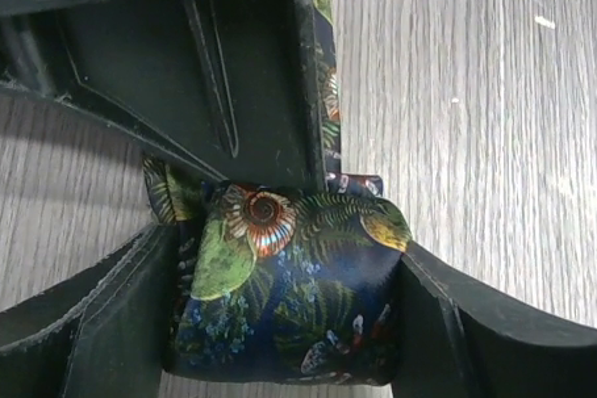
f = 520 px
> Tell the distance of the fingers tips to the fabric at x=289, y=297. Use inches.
1.4in
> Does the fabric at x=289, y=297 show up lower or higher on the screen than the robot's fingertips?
lower
